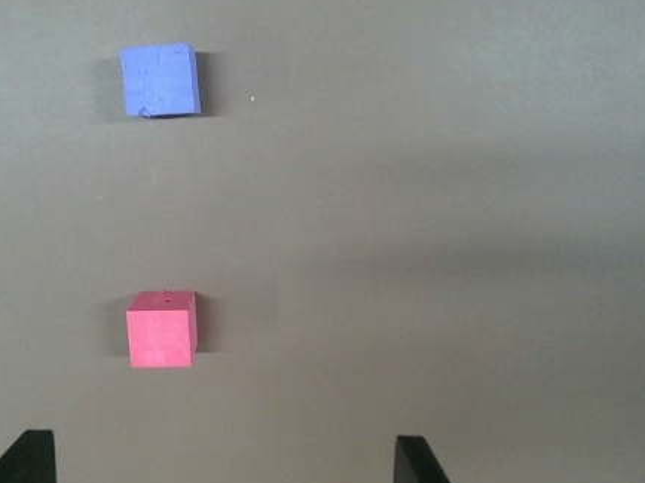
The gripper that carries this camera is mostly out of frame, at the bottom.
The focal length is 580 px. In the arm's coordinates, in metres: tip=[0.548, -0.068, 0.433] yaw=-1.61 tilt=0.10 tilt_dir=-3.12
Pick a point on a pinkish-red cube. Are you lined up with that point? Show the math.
Pinkish-red cube: at (162, 330)
Spot straight below the gripper: (249, 231)
Offset right in the picture ~ -0.086 m
Offset up in the picture ~ -0.087 m
Picture right, in the arm's axes = (cos(yaw), sin(yaw)) = (cos(-1.61), sin(-1.61)) = (-0.039, -0.999)
Picture up, in the arm's axes = (-sin(yaw), cos(yaw)) = (0.999, -0.039)
Move = offset right * picture right + offset up * picture up = -0.086 * (-0.039, -0.999) + (-0.087) * (0.999, -0.039) = (-0.084, 0.089) m
New position = tip + move = (0.548, -0.068) + (-0.084, 0.089) = (0.464, 0.021) m
Length of the move = sqrt((-0.084)**2 + 0.089**2) = 0.122 m
Lined up (within 0.02 m)? 0.122 >= 0.02, so no
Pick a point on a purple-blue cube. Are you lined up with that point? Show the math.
Purple-blue cube: at (159, 79)
Spot straight below the gripper: (249, 231)
Offset right in the picture ~ -0.076 m
Offset up in the picture ~ 0.147 m
Picture right, in the arm's axes = (cos(yaw), sin(yaw)) = (cos(-1.61), sin(-1.61)) = (-0.039, -0.999)
Picture up, in the arm's axes = (-sin(yaw), cos(yaw)) = (0.999, -0.039)
Move = offset right * picture right + offset up * picture up = -0.076 * (-0.039, -0.999) + 0.147 * (0.999, -0.039) = (0.150, 0.070) m
New position = tip + move = (0.548, -0.068) + (0.150, 0.070) = (0.698, 0.002) m
Length of the move = sqrt(0.150**2 + 0.070**2) = 0.166 m
Lined up (within 0.02 m)? 0.166 >= 0.02, so no
